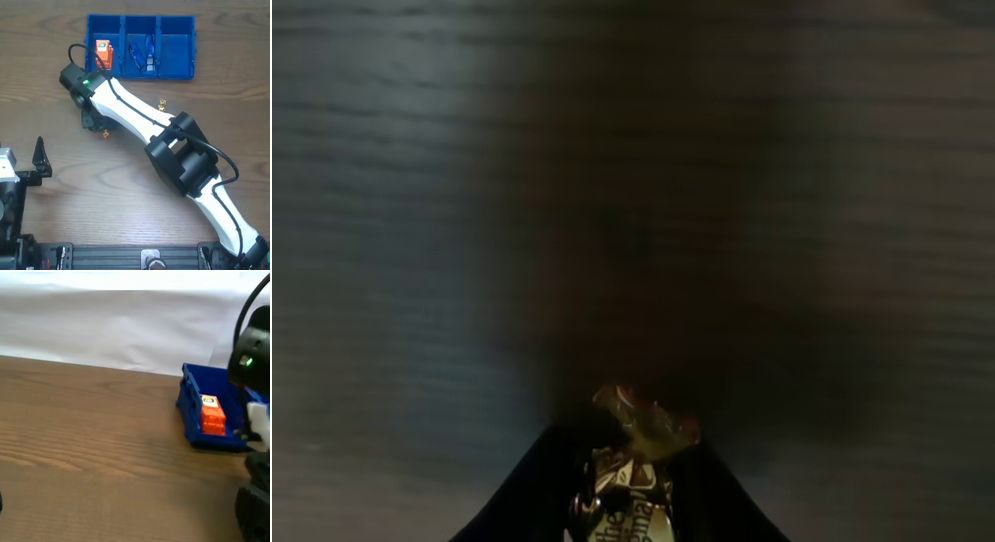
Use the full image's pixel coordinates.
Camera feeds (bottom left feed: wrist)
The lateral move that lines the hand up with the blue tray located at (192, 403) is 11.3 cm right.
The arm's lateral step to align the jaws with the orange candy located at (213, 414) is 14.4 cm right.
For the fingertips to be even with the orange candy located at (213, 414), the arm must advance 28.7 cm.
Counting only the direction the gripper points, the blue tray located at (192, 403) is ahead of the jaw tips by 30.4 cm.
